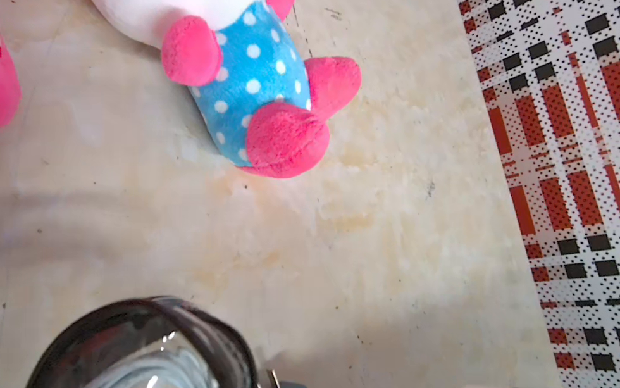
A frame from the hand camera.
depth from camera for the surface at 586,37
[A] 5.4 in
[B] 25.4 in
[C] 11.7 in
[B]
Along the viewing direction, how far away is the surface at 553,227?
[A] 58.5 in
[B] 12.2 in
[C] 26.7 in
[C]
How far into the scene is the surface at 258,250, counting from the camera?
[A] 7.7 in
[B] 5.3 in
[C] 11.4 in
[C]
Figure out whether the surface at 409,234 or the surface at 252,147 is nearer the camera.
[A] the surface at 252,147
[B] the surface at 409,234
[A]
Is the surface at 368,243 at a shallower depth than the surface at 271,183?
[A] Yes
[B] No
[B]
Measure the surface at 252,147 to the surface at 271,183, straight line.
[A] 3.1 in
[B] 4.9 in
[A]
